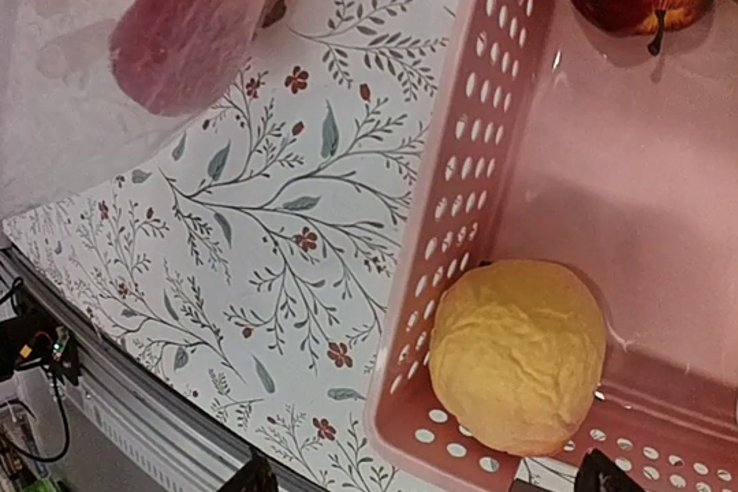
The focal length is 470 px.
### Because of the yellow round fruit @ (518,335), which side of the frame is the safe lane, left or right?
left

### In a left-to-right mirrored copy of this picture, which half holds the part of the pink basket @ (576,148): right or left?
left

